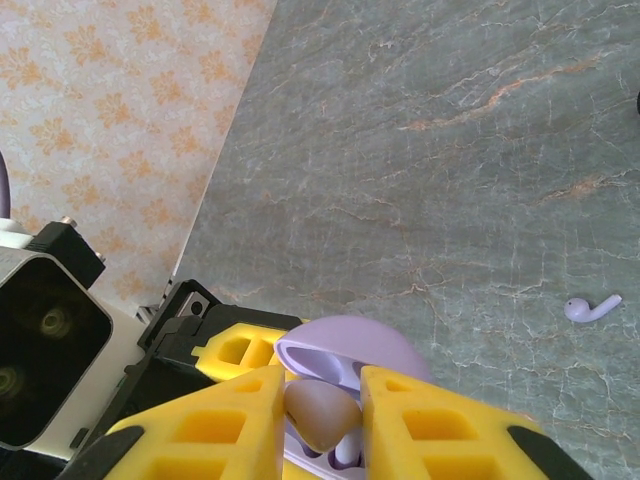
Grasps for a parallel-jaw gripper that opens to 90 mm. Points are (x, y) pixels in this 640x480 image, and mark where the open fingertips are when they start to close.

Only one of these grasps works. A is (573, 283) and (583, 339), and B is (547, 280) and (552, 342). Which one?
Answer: A

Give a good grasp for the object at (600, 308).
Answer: [[575, 272], [603, 349]]

